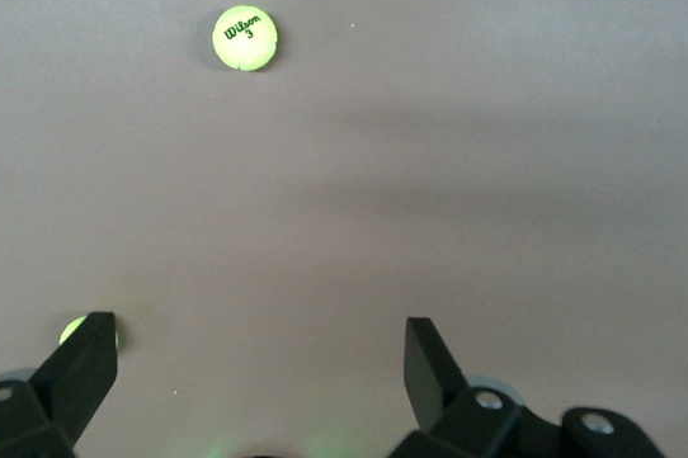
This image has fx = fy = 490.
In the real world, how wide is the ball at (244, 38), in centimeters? 7 centimeters
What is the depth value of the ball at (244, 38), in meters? Looks like 0.51 meters.
